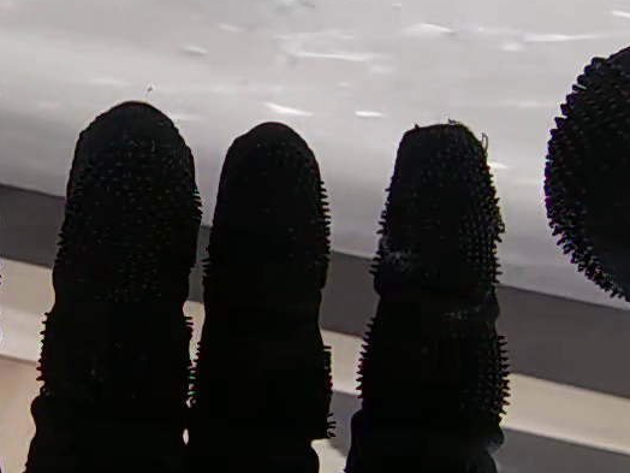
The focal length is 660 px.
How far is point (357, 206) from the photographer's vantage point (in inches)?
14.27

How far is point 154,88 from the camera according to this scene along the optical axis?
0.234m

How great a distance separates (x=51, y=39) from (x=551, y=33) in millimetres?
150

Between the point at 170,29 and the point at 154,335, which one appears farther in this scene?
the point at 170,29

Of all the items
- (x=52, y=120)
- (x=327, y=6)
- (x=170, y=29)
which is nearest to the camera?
(x=327, y=6)

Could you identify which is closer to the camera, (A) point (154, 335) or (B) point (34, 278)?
(A) point (154, 335)

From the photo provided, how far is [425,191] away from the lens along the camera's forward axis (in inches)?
4.49

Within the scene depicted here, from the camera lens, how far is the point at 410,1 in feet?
0.538

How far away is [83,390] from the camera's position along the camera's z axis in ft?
0.291

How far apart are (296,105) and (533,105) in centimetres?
7.7

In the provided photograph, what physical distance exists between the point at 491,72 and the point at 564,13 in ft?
0.117

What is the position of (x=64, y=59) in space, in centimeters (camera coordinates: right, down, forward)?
(-8.8, -6.2, 21.9)

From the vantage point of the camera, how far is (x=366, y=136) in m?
0.261

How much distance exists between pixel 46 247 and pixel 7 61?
220mm

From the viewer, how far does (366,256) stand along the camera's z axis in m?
0.492

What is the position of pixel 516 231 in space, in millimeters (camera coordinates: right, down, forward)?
(104, -3, 370)

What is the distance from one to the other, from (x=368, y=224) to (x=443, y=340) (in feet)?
0.950

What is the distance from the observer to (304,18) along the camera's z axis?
176 millimetres

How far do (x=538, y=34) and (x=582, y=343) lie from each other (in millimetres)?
406

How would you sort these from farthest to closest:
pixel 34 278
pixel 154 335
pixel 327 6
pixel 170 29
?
pixel 34 278 → pixel 170 29 → pixel 327 6 → pixel 154 335

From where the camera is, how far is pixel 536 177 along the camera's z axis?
28.2 centimetres

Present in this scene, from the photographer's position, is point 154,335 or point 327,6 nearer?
point 154,335

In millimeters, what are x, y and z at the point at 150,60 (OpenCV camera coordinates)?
(-55, -59, 213)
